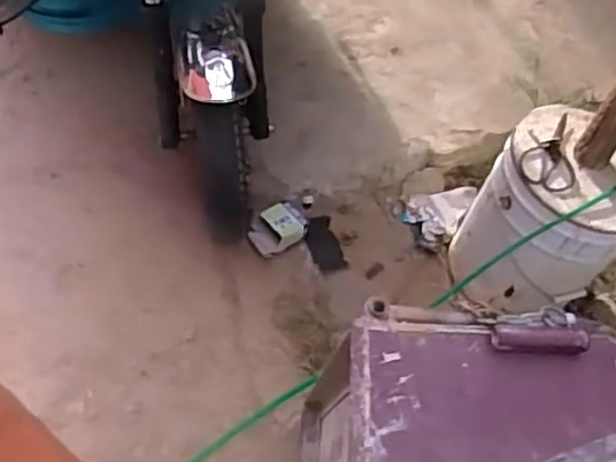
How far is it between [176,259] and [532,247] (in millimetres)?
733

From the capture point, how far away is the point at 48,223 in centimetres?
158.4

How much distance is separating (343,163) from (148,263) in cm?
50.1

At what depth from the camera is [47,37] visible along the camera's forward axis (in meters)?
1.769

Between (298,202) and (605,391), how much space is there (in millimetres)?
1164

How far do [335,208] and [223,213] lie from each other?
260mm

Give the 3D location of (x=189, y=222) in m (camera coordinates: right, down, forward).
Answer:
(-0.269, -0.019, 1.636)

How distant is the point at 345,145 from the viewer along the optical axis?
170.7 cm

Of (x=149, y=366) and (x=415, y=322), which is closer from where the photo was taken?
(x=415, y=322)

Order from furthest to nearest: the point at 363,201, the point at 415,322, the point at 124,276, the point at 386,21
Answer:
the point at 386,21
the point at 363,201
the point at 124,276
the point at 415,322

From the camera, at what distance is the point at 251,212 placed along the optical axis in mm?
1600

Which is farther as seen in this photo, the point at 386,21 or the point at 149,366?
the point at 386,21

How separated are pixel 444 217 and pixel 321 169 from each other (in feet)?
0.999

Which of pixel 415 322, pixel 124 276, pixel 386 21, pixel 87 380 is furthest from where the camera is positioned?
pixel 386 21

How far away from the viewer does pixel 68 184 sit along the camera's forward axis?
1.651 meters

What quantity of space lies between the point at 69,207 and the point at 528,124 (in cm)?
98.4

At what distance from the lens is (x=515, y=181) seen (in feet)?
4.406

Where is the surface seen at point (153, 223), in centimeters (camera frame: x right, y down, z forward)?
(-34.8, -1.7, 162.6)

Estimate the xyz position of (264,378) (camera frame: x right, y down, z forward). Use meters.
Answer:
(-0.085, 0.291, 1.432)

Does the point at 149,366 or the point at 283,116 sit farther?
the point at 283,116

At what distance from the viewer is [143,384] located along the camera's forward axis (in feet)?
4.588

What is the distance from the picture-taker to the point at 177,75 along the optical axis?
53.34 inches

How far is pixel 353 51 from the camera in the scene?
183.7cm
